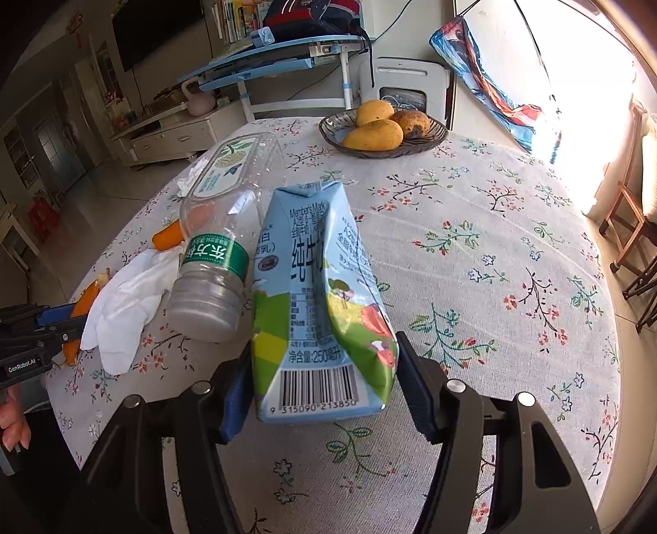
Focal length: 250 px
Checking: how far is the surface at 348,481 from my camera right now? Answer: 83mm.
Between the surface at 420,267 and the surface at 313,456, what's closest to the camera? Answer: The surface at 313,456.
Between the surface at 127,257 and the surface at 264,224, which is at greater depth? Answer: The surface at 127,257.
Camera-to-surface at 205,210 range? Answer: 128mm.
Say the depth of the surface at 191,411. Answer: 59mm.
